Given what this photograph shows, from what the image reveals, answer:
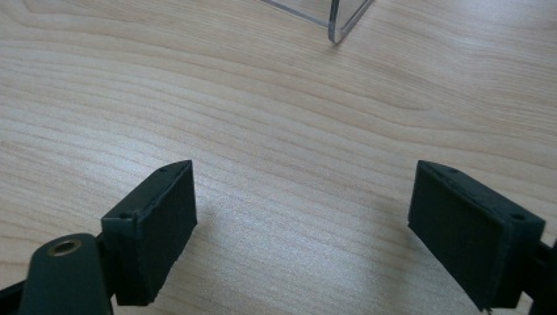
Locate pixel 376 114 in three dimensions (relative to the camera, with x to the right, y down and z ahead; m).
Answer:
(0.047, -0.020, 0.137)

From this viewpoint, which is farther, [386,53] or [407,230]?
[386,53]

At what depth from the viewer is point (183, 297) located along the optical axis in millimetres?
100

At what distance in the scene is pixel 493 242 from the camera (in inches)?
2.44

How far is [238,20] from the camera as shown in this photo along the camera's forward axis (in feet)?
0.543

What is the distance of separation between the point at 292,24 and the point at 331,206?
0.360 ft

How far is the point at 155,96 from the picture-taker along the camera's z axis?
5.48 inches

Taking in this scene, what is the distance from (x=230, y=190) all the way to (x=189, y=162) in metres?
0.034

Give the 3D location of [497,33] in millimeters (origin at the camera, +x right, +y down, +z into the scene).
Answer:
(128, -72, 166)

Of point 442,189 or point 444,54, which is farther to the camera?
point 444,54

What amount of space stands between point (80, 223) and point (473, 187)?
134mm

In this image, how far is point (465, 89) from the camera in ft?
0.478

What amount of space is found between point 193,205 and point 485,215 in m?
0.077

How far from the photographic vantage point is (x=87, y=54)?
0.494 ft

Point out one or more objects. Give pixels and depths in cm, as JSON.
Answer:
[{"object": "rack", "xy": [338, 22], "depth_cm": 16.6}]

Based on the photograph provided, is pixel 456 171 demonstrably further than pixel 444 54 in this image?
No

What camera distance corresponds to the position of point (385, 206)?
11.7 cm

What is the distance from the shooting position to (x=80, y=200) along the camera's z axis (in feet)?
0.376
